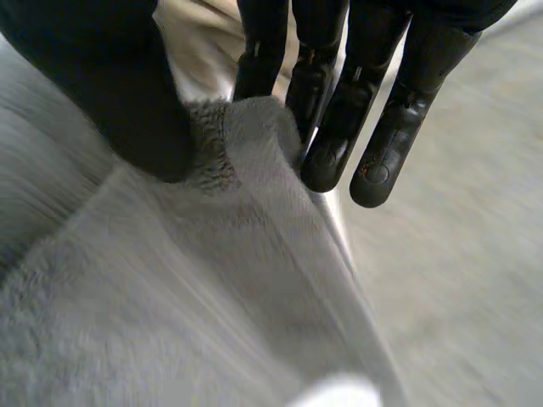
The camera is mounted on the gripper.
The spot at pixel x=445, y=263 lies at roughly 58.7 centimetres from the camera.
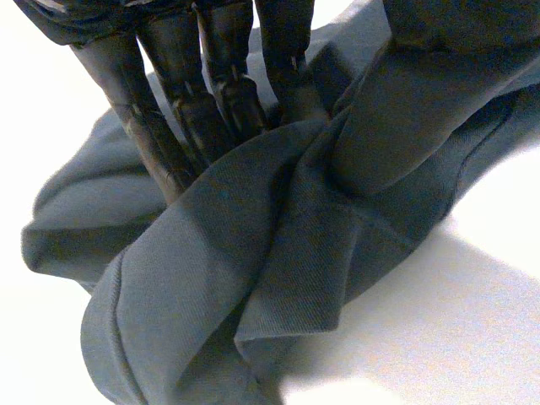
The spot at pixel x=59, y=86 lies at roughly 57.1 centimetres from the camera.
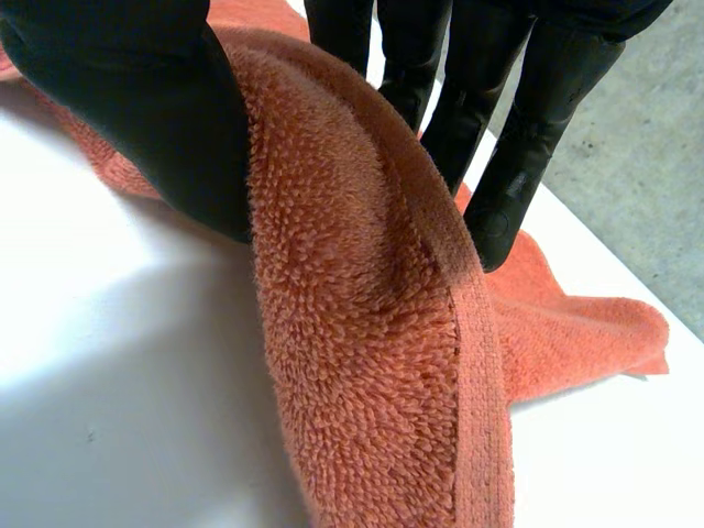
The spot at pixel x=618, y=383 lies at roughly 32.2 centimetres from the camera.
